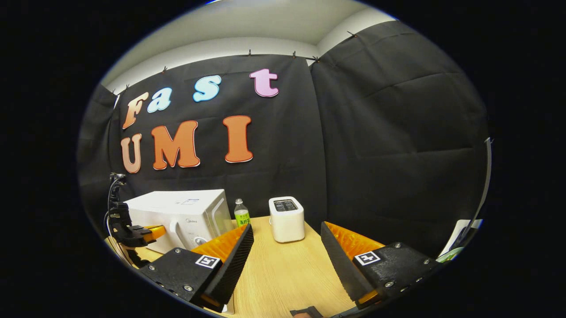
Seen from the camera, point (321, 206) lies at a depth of 100.9 cm.
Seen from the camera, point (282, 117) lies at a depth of 91.3 cm.
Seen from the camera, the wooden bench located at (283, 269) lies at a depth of 32.8 cm.
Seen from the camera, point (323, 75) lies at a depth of 92.6 cm.
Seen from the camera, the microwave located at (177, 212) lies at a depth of 29.7 cm.
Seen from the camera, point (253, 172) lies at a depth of 85.7 cm.
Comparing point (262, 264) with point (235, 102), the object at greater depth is point (235, 102).
